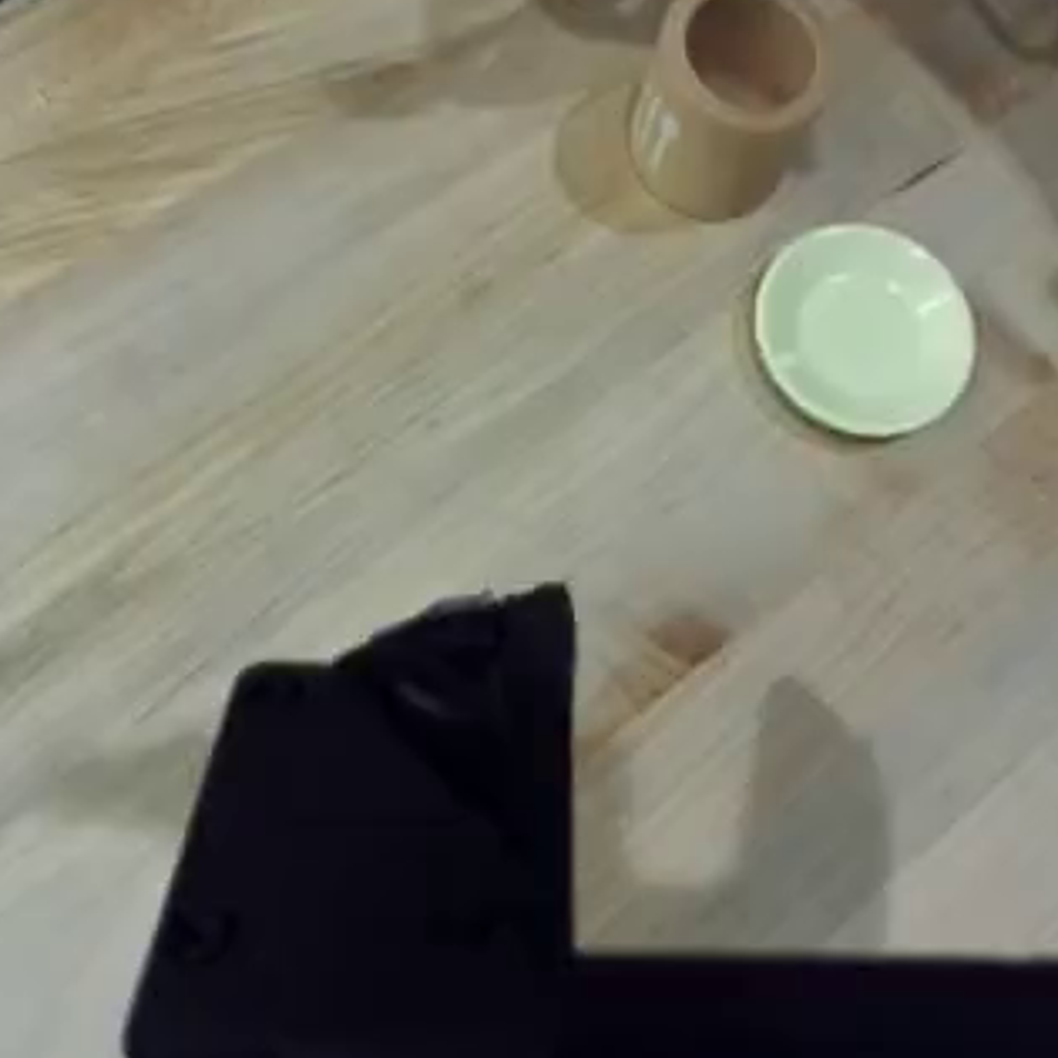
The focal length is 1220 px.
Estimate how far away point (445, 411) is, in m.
0.405
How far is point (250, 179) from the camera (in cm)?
41.3
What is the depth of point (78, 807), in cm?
35.6
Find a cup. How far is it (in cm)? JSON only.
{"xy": [733, 89], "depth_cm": 42.2}
